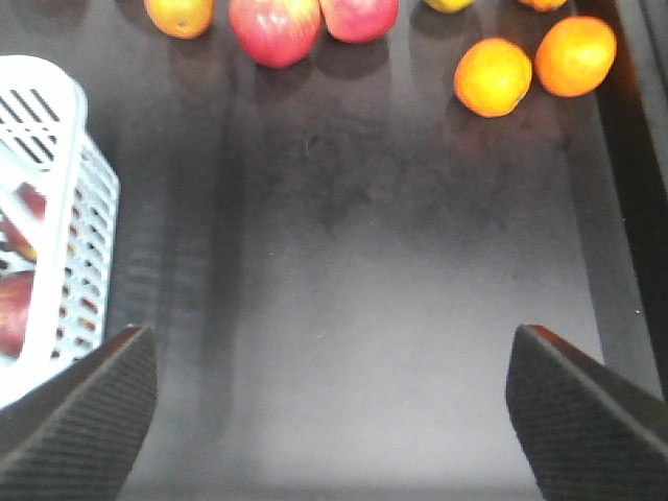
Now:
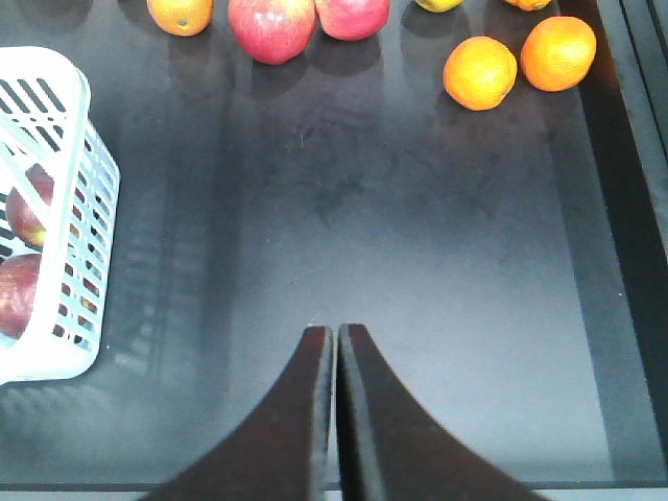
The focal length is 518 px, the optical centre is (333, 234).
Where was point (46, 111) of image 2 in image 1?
[40, 121]
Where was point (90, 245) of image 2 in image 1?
[86, 262]
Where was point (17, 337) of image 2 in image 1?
[14, 358]
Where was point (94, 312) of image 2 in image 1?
[92, 331]
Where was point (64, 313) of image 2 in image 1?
[60, 337]
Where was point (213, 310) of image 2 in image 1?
[215, 327]
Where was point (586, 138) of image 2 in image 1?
[602, 146]
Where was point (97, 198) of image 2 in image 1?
[94, 212]
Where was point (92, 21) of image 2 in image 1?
[89, 22]
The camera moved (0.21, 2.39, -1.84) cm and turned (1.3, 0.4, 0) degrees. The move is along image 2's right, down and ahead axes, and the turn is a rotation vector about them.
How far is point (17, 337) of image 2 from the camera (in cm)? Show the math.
In image 1: (14, 358)
Lens distortion: small
With the camera's turn undone = (14, 358) rotated by (-1.3, -0.4, 0) degrees = (7, 371)
Shift in y = 371 − 337 = 34 px
Pixels from centre = 371 − 234 = 137 px
Depth = (focal length × move down − pixels from centre × move ahead) / shift = (518 × 2.39 − 137 × (-1.84)) / 34 = (1238.02 − (-252.08)) / 34 = 1490.1 / 34 = 43.8 cm
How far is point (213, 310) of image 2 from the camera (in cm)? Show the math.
In image 1: (215, 327)
Lens distortion: small
With the camera's turn undone = (215, 327) rotated by (-1.3, -0.4, 0) degrees = (211, 339)
Shift in y = 339 − 310 = 29 px
Pixels from centre = 339 − 234 = 105 px
Depth = (focal length × move down − pixels from centre × move ahead) / shift = (518 × 2.39 − 105 × (-1.84)) / 29 = (1238.02 − (-193.2)) / 29 = 1431.22 / 29 = 49.4 cm
